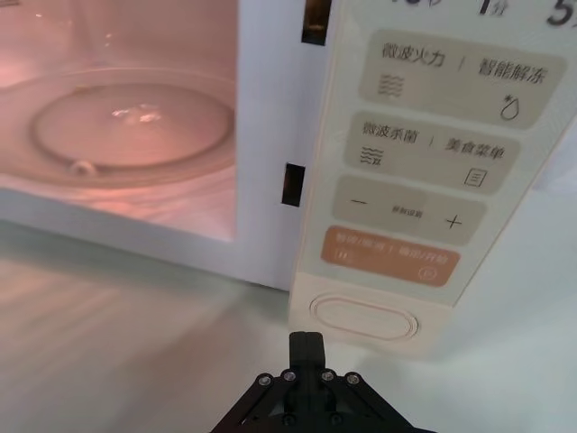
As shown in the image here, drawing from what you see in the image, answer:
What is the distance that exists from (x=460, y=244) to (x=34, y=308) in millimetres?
242

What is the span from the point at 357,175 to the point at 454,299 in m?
0.081

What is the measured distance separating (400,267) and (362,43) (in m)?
0.096

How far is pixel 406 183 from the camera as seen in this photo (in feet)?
0.445

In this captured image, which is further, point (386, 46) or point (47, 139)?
point (47, 139)

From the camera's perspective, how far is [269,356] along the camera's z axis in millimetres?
210

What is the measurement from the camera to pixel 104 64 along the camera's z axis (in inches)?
16.74

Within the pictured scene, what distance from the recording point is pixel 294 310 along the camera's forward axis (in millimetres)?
198

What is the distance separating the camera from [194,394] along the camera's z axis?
0.617 feet

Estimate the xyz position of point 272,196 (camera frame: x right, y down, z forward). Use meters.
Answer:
(-0.008, -0.012, 0.183)

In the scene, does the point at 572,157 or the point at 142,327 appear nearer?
the point at 142,327

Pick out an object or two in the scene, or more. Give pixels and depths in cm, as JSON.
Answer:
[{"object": "button", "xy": [367, 317], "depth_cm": 18.7}]

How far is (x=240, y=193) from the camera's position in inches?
7.41

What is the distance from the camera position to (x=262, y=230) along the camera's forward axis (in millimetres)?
201

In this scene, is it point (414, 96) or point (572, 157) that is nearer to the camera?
point (414, 96)

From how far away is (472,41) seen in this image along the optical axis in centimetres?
10.3

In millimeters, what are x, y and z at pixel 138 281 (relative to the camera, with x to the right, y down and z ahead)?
(-101, 43, 240)

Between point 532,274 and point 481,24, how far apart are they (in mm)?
262
